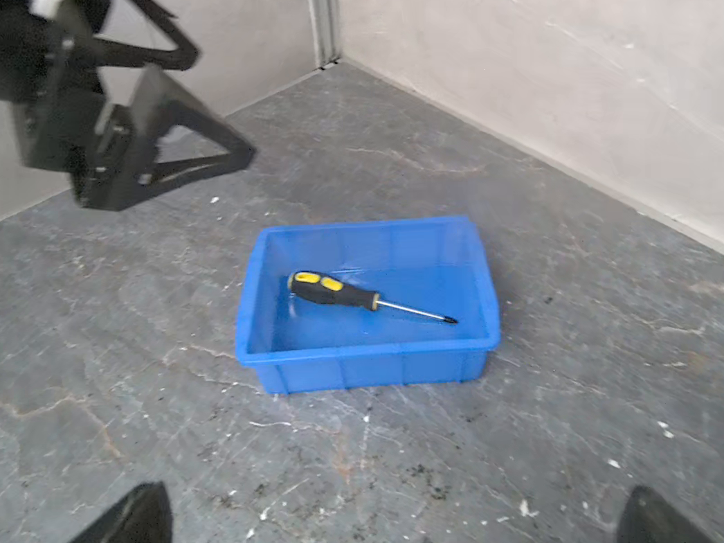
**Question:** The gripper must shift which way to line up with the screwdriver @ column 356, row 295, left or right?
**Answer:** left

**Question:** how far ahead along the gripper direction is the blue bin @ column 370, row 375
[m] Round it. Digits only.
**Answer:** 0.22

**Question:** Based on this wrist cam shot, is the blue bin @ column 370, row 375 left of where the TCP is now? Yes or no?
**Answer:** Yes

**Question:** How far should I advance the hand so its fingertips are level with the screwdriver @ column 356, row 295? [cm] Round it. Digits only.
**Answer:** 29

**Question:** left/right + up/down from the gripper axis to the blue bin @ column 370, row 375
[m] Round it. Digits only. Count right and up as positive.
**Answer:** -0.02, -0.17

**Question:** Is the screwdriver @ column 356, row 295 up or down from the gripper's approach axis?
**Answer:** down

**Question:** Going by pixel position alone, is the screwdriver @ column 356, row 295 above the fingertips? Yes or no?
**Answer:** Yes

